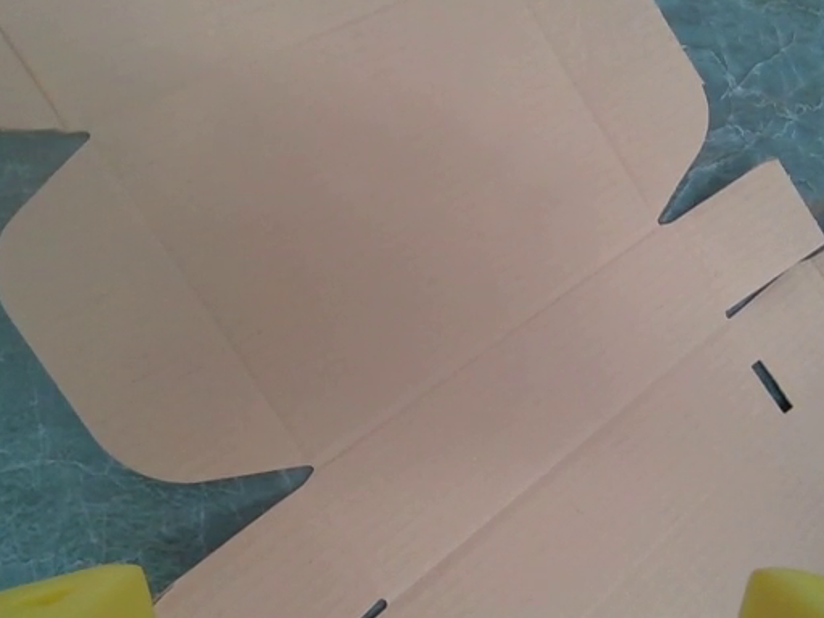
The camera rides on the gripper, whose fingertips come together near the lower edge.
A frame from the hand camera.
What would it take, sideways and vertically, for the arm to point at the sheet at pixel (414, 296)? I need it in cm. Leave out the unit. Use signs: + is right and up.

-0.9, 1.0

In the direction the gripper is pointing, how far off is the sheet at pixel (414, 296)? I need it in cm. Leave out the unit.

10.2

